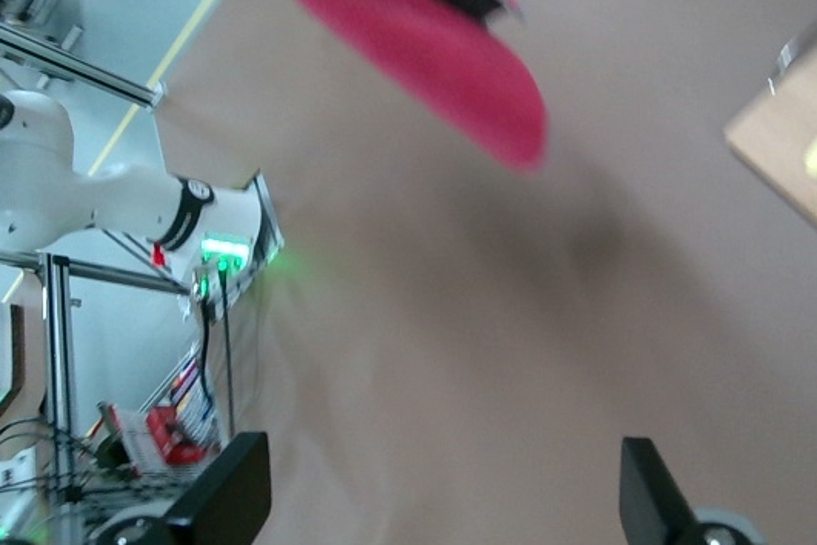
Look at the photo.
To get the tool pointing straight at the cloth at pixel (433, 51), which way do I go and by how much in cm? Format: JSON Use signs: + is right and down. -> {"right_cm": -2.8, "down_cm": -15.7}
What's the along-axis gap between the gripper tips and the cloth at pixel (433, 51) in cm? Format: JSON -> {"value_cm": 28.9}
